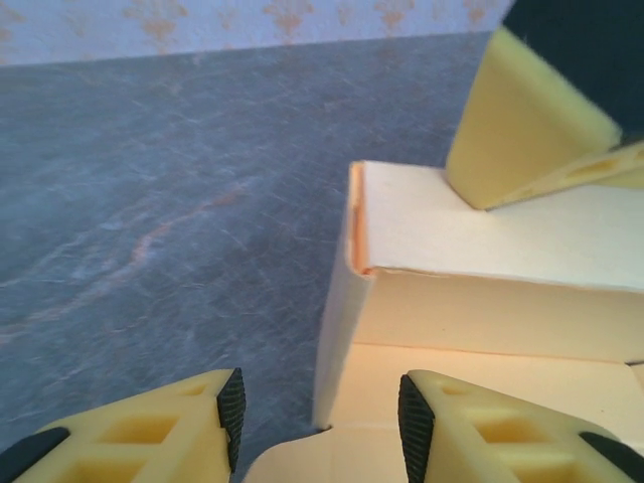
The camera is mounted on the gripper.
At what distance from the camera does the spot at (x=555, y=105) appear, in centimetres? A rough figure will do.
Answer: 8
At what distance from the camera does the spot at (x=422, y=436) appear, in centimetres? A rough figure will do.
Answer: 8
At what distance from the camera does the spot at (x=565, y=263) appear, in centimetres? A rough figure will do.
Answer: 9
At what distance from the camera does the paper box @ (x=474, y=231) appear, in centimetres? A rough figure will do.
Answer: 10
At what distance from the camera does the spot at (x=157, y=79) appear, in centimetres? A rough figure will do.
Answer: 36
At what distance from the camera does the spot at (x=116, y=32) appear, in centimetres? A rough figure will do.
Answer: 38
